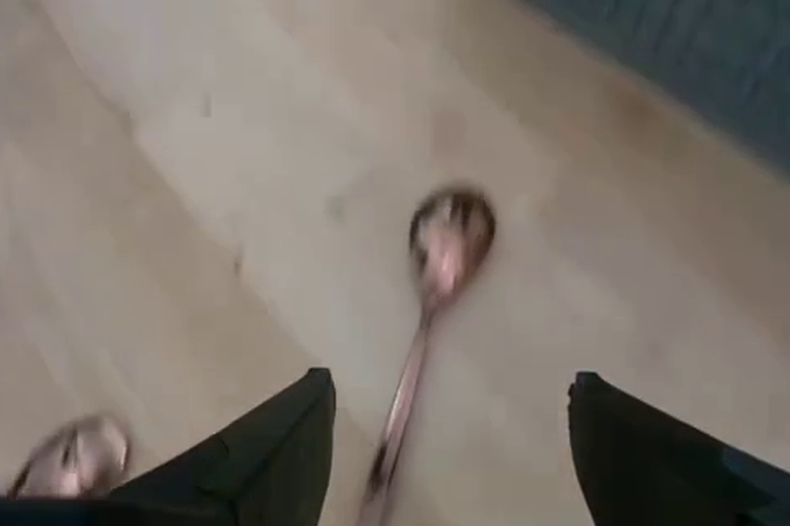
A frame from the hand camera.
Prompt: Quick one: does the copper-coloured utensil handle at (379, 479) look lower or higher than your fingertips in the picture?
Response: Lower

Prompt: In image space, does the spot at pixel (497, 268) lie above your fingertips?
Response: Yes

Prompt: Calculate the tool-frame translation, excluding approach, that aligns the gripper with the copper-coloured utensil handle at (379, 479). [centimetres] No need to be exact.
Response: Left by 2 cm / down by 8 cm

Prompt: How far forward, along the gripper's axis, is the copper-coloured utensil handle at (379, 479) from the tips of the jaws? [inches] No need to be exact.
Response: 3 in

